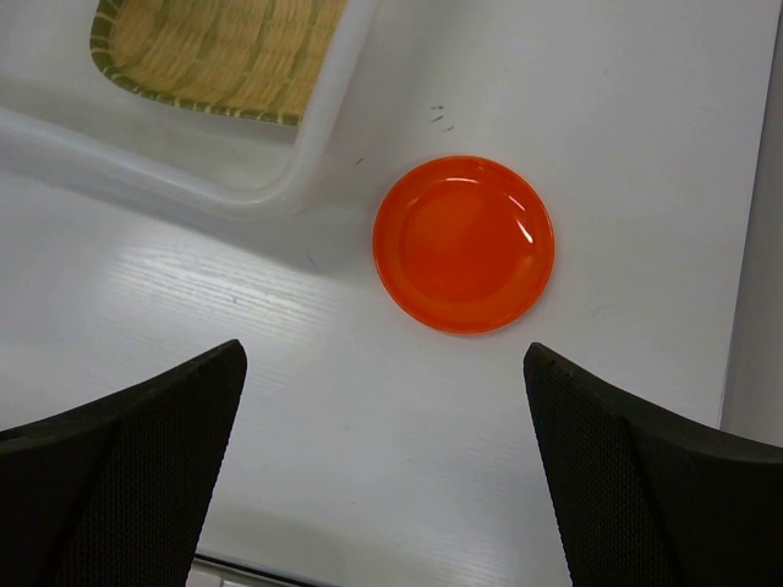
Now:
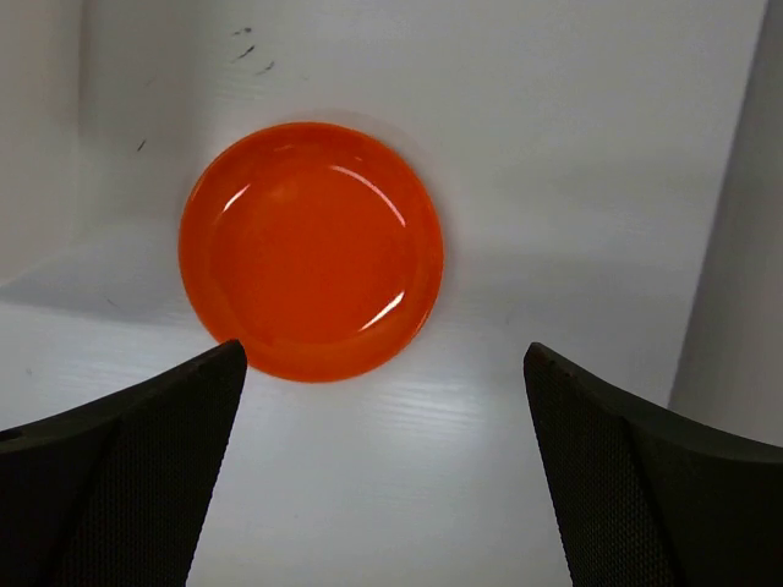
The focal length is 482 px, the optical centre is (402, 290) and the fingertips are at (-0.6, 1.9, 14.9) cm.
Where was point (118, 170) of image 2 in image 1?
[341, 173]
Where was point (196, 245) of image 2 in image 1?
[387, 225]
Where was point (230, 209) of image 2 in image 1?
[412, 206]
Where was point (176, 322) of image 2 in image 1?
[353, 281]
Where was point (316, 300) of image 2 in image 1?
[462, 276]
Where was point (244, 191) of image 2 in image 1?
[423, 196]
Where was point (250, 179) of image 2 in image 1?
[428, 189]
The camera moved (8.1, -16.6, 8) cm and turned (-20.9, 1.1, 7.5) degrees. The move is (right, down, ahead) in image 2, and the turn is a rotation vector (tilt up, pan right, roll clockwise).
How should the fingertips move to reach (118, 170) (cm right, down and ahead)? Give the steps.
Same point in image 1: (341, 173)
Lens distortion: small
With the camera's turn undone = (341, 173) rotated by (20.9, -1.1, -7.5) degrees = (290, -30)
Shift in y = -30 - 170 = -200 px
Pixels from centre = -30 - 290 = -320 px
Depth = (focal length * move down - pixels from centre * move ahead) / shift = (482 * (-16.6) - (-320) * 8) / (-200) = (-8001.2 - (-2560)) / (-200) = -5441.2 / (-200) = 27.2 cm
Right of the camera: about -16.3 cm
Down from the camera: about -6.9 cm
Offset = (right, down, depth) - fingertips = (-16.3, -6.9, 27.2) - (-0.6, 1.9, 14.9) = (-15.7, -8.8, 12.3) cm
Would the fingertips close on that exact spot? no
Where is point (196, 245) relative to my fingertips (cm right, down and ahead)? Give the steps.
Same point in image 1: (387, 225)
Lens distortion: small
With the camera's turn undone = (387, 225) rotated by (20.9, -1.1, -7.5) degrees = (353, 32)
Shift in y = 32 - 245 = -213 px
Pixels from centre = 32 - 290 = -258 px
Depth = (focal length * move down - pixels from centre * move ahead) / shift = (482 * (-16.6) - (-258) * 8) / (-213) = (-8001.2 - (-2064)) / (-213) = -5937.2 / (-213) = 27.9 cm
Right of the camera = (x - centre x) * depth / focal length = (196 - 402) * 27.9 / 482 = -11.9 cm
Down from the camera = (y - centre y) * depth / focal length = (245 - 290) * 27.9 / 482 = -2.6 cm
Offset = (right, down, depth) - fingertips = (-11.9, -2.6, 27.9) - (-0.6, 1.9, 14.9) = (-11.3, -4.5, 13.0) cm
Would the fingertips close on that exact spot? no
